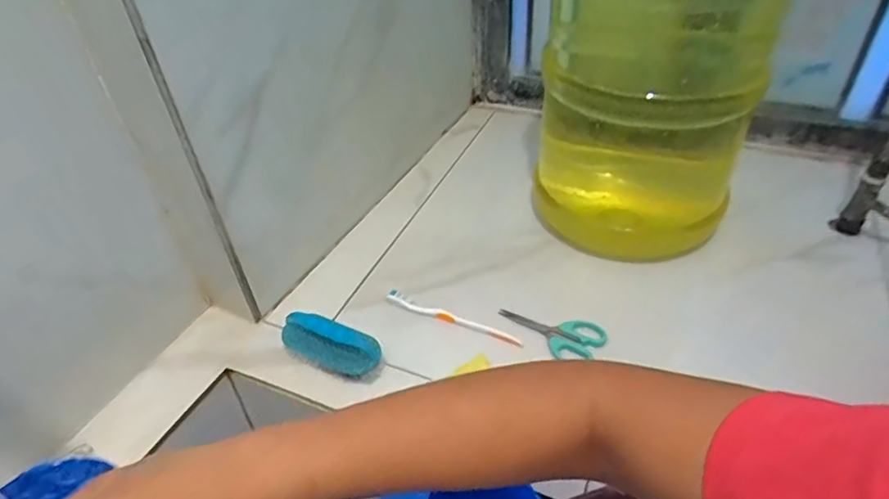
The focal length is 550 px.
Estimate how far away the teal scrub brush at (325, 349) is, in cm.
60.7
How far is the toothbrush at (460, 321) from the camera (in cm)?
64.6
